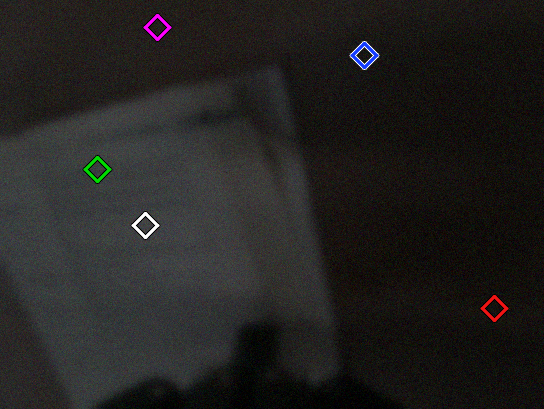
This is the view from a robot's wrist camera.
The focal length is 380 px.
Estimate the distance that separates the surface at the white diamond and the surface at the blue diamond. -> Straight line: 0.115 metres.
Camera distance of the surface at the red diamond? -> 0.099 metres.
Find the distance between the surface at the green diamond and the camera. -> 0.168 metres.
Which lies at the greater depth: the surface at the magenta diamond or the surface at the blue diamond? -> The surface at the magenta diamond is farther.
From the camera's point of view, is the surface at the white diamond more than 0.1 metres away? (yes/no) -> yes
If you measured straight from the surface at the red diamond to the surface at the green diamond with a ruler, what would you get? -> I get 0.159 metres.
